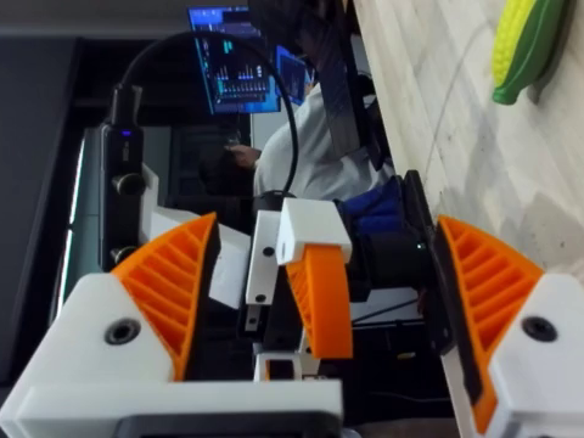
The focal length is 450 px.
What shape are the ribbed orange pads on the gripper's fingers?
They are roughly triangular, like wedges.

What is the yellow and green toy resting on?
It is resting on a light wooden tabletop.

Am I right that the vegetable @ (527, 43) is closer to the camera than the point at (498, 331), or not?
No

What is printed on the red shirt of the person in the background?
The person's top is not red; it looks white or light grey.

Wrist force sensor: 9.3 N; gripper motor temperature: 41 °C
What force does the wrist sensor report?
9.3 N

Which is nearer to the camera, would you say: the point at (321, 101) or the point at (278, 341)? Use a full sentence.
Of the point at (278, 341) and the point at (321, 101), the one nearer the lens is the point at (278, 341).

